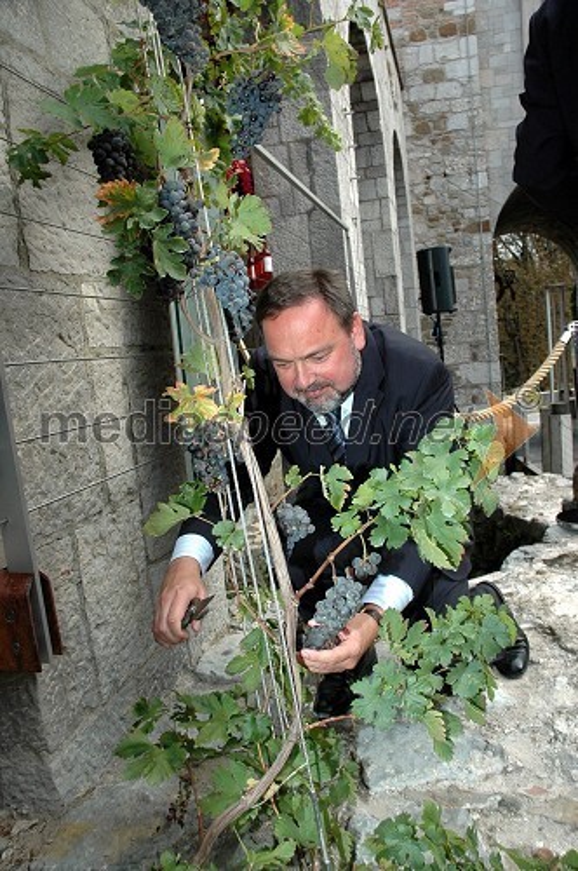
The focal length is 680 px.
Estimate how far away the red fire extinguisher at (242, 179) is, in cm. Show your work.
Endpoints: (241, 159), (241, 196)
Physical size ≈ 17.2 cm
Size in the image = 196 − 159 = 37 px
Depth = focal length × physical size / size in the image = 680 × 17.2 / 37 = 316.1 cm
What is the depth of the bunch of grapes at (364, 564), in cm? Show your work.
Endpoints: (371, 552), (371, 578)
Physical size ≈ 4.0 cm
Size in the image = 578 − 552 = 26 px
Depth = focal length × physical size / size in the image = 680 × 4.0 / 26 = 104.6 cm
